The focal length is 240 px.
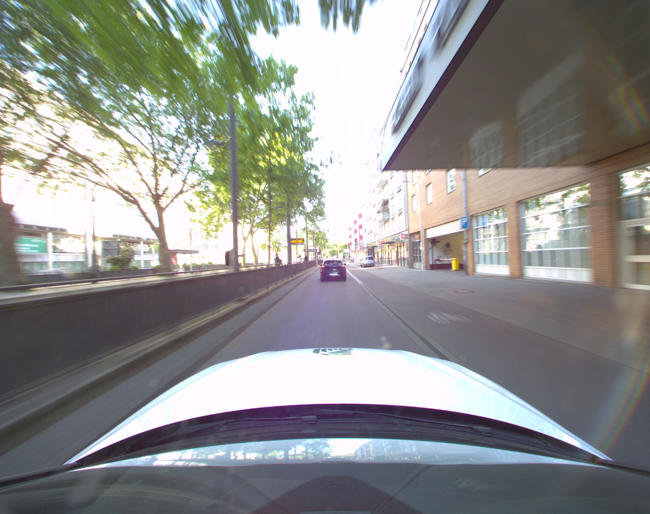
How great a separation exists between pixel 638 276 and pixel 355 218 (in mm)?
67591

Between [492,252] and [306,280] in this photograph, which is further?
[306,280]

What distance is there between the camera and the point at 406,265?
93.6ft

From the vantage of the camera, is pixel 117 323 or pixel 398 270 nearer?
pixel 117 323

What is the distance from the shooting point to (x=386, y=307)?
24.5 ft

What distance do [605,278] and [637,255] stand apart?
3.46 ft

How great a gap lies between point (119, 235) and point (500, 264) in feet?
190

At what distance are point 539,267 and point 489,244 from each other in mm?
3576

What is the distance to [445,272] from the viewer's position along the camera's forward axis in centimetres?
2036

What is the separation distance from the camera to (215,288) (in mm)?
5274

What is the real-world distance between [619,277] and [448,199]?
11.7 metres

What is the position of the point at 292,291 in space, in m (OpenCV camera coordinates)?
(-1.71, 1.65, 11.32)

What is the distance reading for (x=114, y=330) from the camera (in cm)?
283

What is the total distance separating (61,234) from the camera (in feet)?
120

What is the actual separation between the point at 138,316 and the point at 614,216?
42.9ft

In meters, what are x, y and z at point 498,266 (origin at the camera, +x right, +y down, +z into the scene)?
(9.56, 0.62, 13.79)

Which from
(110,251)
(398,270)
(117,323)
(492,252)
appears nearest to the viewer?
(117,323)

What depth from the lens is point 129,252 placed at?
3731 cm

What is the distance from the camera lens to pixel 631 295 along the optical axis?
22.8 feet

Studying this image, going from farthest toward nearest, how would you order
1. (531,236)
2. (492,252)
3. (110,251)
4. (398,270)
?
(110,251), (398,270), (492,252), (531,236)

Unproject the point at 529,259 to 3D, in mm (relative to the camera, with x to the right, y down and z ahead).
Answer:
(9808, 177, 11938)

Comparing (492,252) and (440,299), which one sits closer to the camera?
(440,299)

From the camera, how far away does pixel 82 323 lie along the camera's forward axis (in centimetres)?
247
